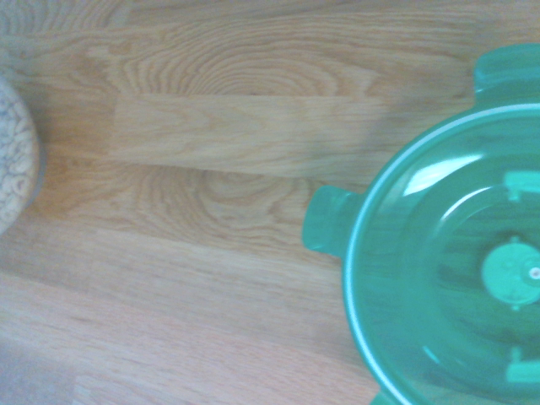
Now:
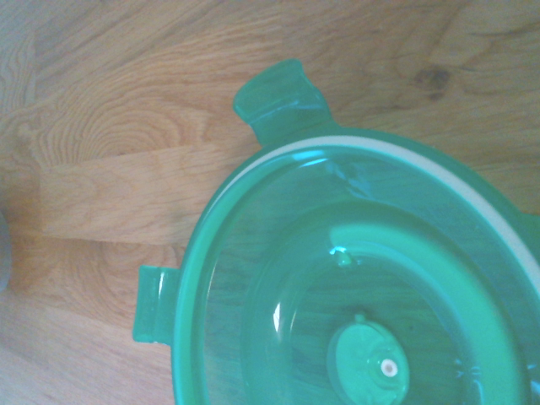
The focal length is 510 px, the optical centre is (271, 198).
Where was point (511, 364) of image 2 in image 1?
out of view
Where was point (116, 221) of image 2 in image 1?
[232, 153]
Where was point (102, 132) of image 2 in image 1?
[228, 72]
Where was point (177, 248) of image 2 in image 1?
[313, 181]
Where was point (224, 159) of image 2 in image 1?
[389, 113]
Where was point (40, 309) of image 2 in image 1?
[87, 230]
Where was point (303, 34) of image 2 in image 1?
[498, 30]
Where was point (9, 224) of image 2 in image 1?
[49, 143]
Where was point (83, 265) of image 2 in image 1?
[171, 190]
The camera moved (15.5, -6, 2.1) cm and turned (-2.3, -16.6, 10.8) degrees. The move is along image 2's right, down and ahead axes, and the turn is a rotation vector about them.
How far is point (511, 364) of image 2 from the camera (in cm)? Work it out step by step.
In image 1: out of view, so can't triangulate
Depth by eye ≈ 14.7 cm
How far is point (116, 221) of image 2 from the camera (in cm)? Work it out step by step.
In image 1: (232, 153)
Lens distortion: small
Without the rotation = (232, 153) rotated by (2.3, 16.6, -10.8) degrees = (371, 125)
Parallax in x = 371 − 116 = 255 px
Pixels from centre = 371 − 271 = 100 px
Depth = (focal length × move right − pixels from centre × move ahead) / parallax = (510 × 15.5 − 100 × 2.1) / 255 = (7905 − 210) / 255 = 7695 / 255 = 30.2 cm
